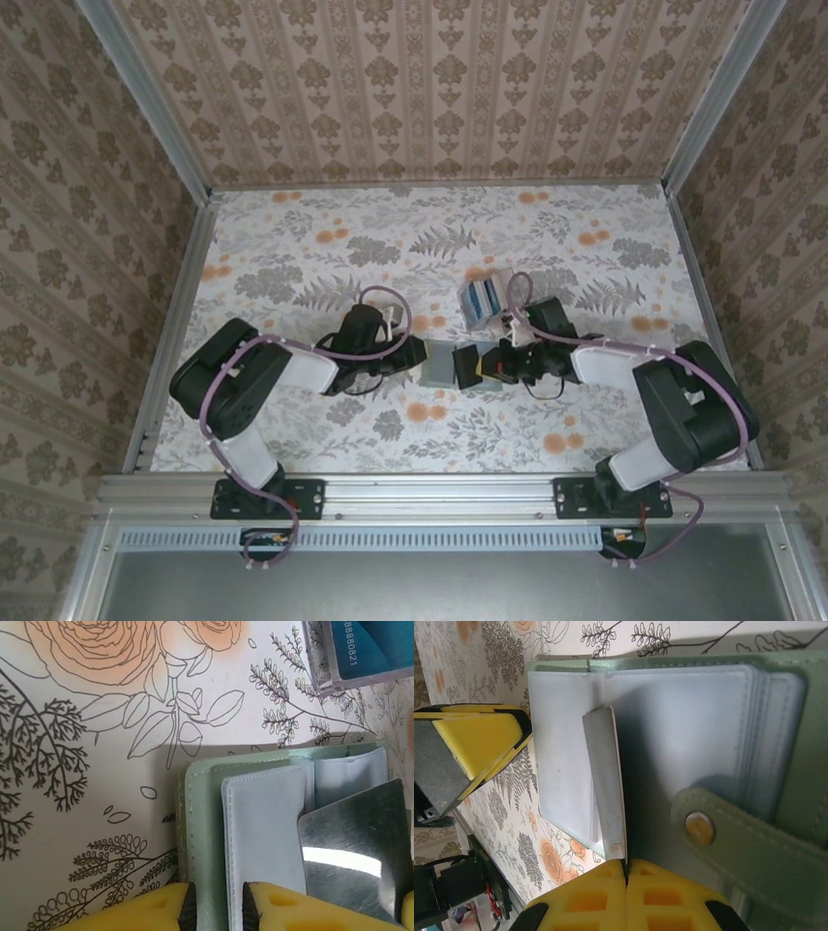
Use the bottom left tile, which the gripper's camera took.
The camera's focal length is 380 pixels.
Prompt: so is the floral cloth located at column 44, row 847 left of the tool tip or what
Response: Yep.

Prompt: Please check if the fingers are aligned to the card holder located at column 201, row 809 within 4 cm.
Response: Yep.

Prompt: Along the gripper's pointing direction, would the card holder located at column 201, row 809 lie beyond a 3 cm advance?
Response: Nope.

